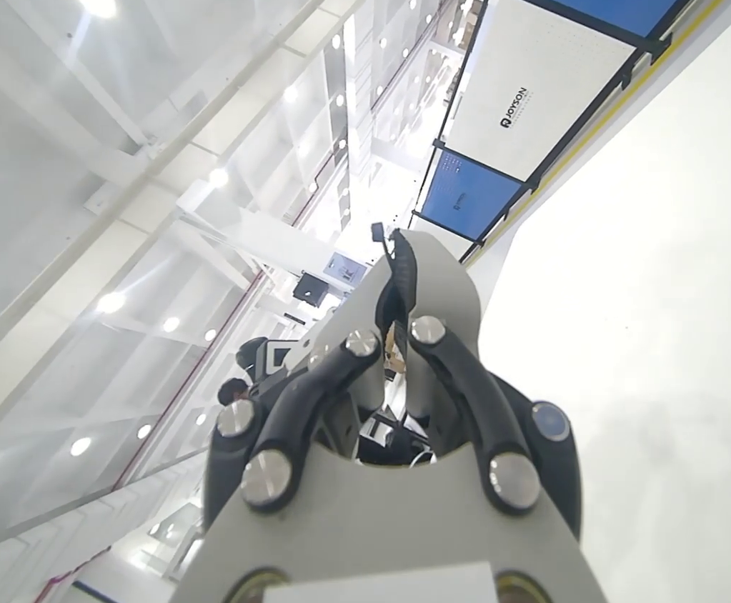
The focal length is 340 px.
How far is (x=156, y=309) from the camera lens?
487.3cm

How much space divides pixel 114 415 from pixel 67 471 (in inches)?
27.29

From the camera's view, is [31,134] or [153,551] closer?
[31,134]

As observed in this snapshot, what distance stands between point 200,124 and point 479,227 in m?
3.572

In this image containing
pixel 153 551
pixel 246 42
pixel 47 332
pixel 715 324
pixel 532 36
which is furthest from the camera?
pixel 153 551

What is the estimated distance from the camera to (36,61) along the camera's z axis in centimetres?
264.7

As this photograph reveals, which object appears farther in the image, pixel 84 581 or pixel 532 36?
pixel 84 581

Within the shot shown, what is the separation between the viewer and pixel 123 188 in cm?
357.4

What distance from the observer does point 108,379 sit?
465.6 centimetres

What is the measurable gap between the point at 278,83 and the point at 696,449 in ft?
16.285

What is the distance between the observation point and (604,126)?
181.9 centimetres

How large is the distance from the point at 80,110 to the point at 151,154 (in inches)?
29.08

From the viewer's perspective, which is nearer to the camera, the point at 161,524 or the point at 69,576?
the point at 69,576

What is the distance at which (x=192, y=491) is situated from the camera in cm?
646.2

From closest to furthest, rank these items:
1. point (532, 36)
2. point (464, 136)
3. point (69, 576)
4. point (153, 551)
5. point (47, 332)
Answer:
point (532, 36)
point (464, 136)
point (47, 332)
point (69, 576)
point (153, 551)

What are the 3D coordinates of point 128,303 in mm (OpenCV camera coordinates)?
(-2947, -23, 4444)

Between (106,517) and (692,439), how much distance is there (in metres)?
6.454

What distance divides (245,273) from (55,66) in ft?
11.991

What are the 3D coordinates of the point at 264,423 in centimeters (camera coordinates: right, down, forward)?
(-2.1, 2.6, 7.8)

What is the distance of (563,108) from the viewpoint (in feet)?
6.771

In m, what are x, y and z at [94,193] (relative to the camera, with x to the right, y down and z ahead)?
(-2.802, -1.157, 3.552)

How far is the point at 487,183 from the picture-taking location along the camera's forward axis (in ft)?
9.813

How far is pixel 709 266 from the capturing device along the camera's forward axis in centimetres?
18.5
